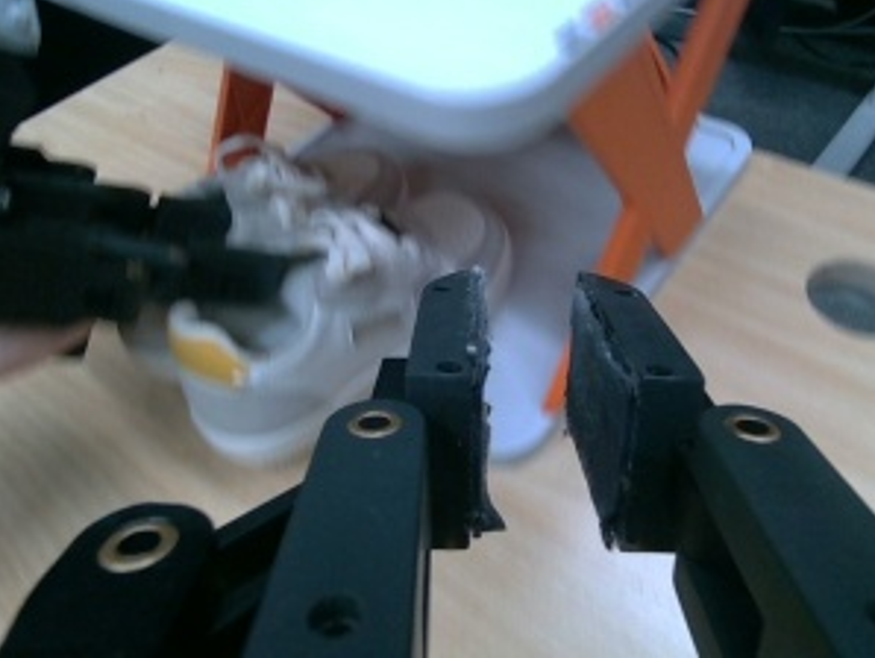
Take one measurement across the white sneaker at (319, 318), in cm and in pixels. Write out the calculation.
True size ≈ 15.8 cm
Opposite edges: (191, 415), (475, 202)
Size in the image = √((475 - 191)² + (415 - 202)²) = 355 px
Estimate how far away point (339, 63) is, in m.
0.15
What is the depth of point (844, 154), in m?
1.34
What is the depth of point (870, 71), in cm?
158.3
